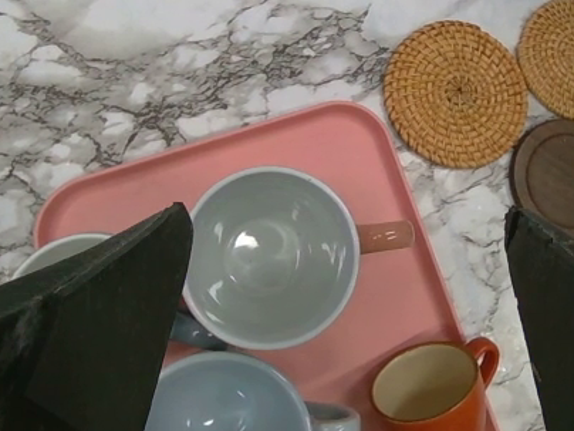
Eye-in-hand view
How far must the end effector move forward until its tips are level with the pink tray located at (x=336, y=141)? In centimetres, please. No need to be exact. 16 centimetres.
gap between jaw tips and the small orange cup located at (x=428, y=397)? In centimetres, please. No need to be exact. 21 centimetres.
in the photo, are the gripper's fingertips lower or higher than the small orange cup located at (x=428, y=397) Higher.
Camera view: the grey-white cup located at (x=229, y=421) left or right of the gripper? Left.
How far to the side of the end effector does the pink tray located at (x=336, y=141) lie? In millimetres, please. Left 16 millimetres.
